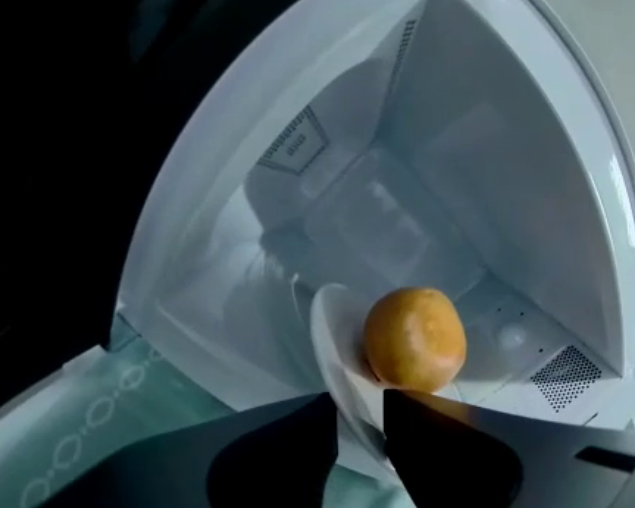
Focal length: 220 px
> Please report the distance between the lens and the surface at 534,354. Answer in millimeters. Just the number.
149
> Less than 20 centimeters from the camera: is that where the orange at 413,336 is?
Yep.
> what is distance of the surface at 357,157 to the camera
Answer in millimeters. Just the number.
296
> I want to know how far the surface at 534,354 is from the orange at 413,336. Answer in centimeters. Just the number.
18.6
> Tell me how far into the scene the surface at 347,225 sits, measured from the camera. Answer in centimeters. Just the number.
33.3
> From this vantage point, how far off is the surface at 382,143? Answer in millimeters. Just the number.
277
